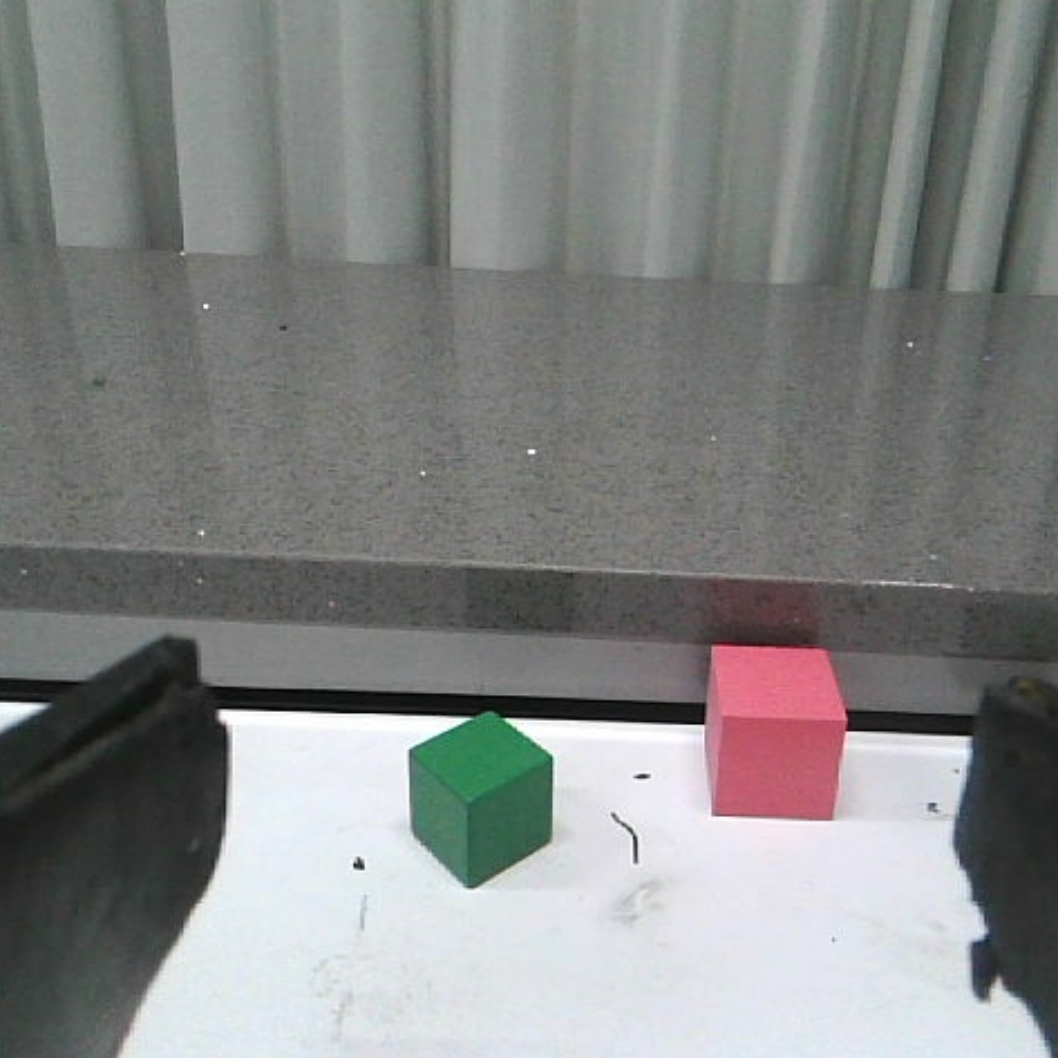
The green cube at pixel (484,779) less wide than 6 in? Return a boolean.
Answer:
True
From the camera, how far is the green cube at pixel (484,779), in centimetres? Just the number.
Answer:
47.9
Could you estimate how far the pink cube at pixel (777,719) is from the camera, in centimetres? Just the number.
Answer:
50.9
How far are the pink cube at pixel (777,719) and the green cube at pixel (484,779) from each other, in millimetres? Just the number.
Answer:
137
